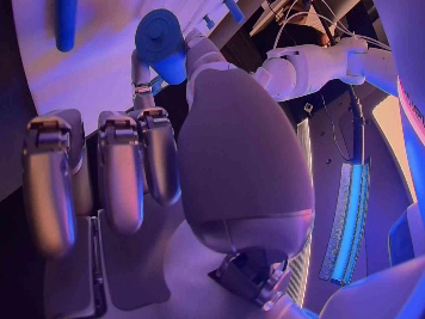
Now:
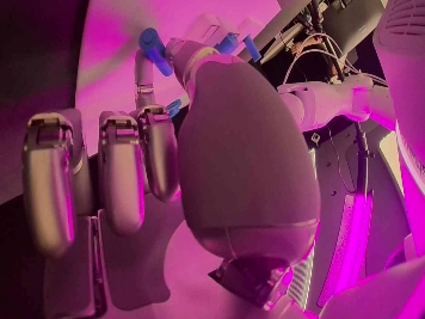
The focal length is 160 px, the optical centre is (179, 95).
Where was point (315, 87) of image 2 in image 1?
[307, 51]
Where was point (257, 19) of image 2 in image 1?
out of view
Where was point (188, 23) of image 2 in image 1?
out of view
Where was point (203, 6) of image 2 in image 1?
out of view
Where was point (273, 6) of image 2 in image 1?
out of view
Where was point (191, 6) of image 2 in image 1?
out of view
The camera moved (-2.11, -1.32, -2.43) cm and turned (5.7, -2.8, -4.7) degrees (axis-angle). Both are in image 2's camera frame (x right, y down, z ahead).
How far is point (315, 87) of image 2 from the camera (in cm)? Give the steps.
Same point in image 1: (307, 51)
Lens distortion: too large to triangulate
Estimated depth ~ 34.0 cm
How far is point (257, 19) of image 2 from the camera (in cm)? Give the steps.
Same point in image 1: out of view, so can't triangulate
Estimated depth ~ 25.8 cm
